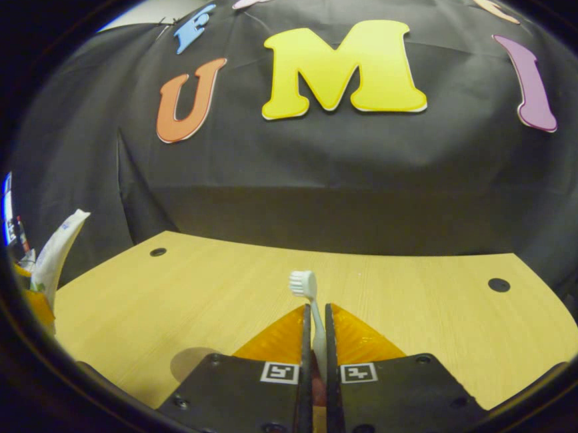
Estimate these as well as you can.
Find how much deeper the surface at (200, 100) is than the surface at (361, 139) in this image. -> Approximately 5.3 inches
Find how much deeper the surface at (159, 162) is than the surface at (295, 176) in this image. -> Approximately 6.8 inches
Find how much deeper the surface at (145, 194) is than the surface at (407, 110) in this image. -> Approximately 14.5 inches
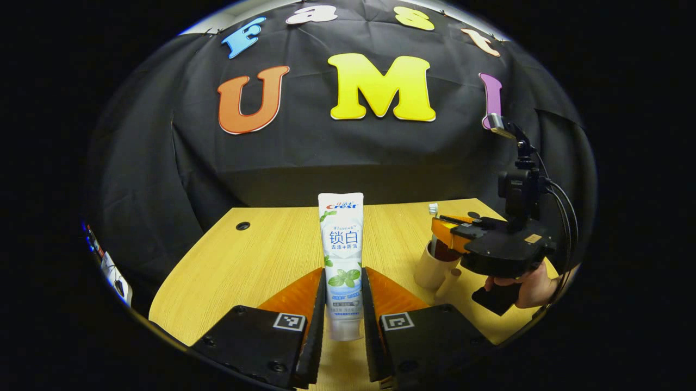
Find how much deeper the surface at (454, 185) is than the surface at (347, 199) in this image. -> Approximately 19.6 inches
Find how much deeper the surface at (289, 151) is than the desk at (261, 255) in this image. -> Approximately 6.0 inches
